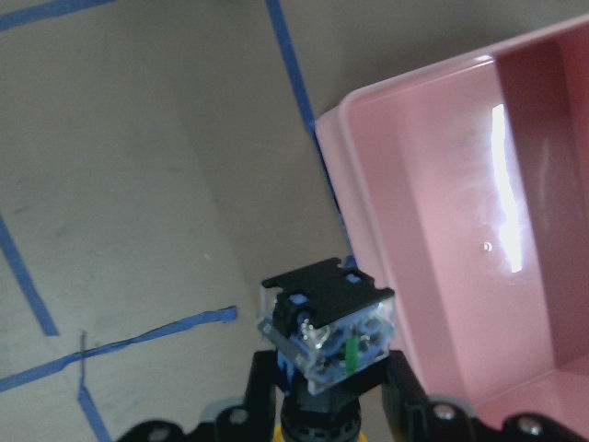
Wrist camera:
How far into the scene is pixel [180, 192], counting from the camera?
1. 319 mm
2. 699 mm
1
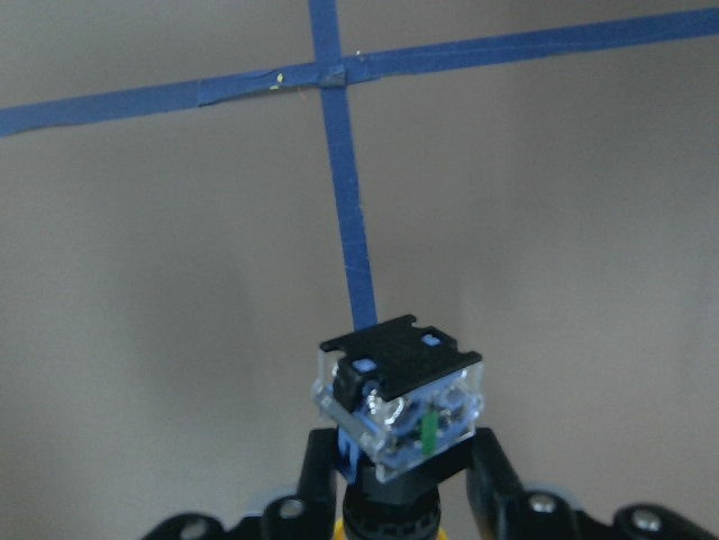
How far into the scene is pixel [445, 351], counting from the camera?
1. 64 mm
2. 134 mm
2
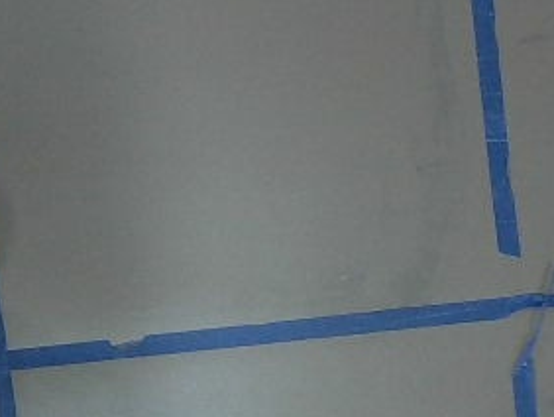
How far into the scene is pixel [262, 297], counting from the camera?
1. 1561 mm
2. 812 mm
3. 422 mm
3
